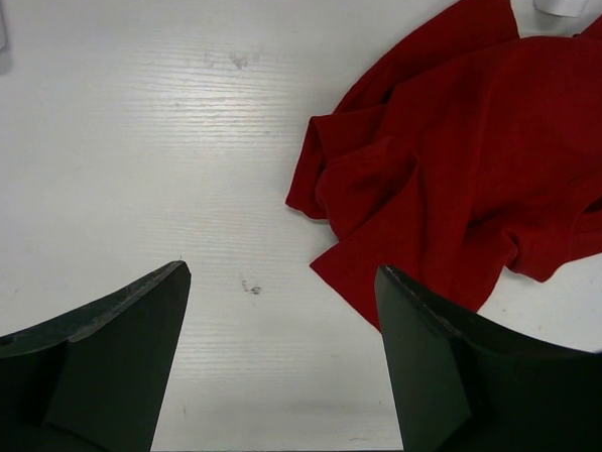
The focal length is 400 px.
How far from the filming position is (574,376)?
0.149 feet

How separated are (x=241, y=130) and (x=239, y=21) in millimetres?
90

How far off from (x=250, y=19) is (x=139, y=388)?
1.000ft

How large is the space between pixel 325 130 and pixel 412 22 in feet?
0.413

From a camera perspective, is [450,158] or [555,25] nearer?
[450,158]

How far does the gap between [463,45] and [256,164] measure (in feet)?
0.632

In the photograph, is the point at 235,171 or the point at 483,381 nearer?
the point at 483,381

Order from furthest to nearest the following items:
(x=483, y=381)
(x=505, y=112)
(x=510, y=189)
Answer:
(x=510, y=189) → (x=505, y=112) → (x=483, y=381)

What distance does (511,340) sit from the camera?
7.6 cm

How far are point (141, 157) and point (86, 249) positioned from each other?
8.8 centimetres

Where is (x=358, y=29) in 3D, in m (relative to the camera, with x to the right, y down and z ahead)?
(0.048, -0.163, 0.327)

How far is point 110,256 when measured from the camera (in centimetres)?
32.0

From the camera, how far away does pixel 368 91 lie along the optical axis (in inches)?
12.52

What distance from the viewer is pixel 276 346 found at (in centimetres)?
32.9

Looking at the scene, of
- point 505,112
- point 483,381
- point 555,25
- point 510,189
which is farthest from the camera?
point 555,25

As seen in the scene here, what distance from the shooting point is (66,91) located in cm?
31.5

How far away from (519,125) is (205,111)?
242mm

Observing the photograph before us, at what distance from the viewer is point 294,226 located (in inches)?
12.90

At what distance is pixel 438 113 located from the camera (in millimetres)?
295

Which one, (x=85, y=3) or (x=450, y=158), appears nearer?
(x=450, y=158)

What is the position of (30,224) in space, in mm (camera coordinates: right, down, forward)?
(-222, -1, 316)

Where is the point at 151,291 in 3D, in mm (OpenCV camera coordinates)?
(-43, 19, 113)

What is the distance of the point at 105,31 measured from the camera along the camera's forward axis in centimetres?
31.6
